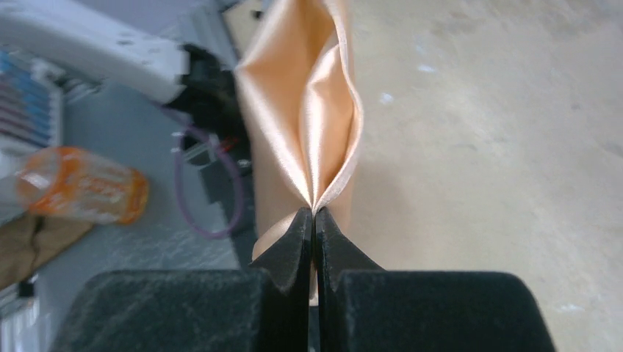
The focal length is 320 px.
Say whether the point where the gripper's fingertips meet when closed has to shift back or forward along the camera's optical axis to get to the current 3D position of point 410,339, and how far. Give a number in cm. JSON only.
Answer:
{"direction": "back", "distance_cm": 12.0}

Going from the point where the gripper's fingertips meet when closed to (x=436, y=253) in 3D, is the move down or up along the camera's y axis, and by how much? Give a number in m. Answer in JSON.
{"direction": "down", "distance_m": 0.073}

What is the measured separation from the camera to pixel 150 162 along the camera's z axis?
567mm

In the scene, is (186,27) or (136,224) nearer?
(136,224)

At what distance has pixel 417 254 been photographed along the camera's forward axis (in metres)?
0.396

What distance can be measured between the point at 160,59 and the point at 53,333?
505 millimetres

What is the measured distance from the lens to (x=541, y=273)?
350 mm

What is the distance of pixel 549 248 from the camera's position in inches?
13.91

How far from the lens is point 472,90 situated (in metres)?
0.426

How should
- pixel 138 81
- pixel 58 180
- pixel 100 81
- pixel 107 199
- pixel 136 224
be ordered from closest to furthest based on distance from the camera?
pixel 138 81, pixel 58 180, pixel 107 199, pixel 136 224, pixel 100 81

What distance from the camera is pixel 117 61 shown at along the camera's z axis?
0.341 m

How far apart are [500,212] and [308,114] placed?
32.3 centimetres

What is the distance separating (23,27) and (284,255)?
0.372 meters

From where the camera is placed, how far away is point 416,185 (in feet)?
1.370

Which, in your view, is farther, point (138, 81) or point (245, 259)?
point (245, 259)

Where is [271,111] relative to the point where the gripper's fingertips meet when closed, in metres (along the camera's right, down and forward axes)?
(-0.022, -0.051, 0.014)

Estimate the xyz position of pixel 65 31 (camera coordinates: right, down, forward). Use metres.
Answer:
(-0.243, -0.146, 0.305)

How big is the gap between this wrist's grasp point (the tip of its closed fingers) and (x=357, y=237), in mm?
287

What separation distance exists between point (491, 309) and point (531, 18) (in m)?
0.532

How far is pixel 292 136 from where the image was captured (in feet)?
0.522

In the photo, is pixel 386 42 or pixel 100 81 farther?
pixel 100 81

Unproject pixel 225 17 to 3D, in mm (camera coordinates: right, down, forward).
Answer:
(-179, -319, 615)

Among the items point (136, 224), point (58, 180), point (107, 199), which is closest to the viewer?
point (58, 180)

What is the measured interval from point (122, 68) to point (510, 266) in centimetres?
48.9

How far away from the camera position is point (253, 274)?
35 millimetres

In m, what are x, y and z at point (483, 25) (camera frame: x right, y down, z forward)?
(0.234, -0.220, 0.445)

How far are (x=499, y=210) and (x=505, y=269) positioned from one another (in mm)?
68
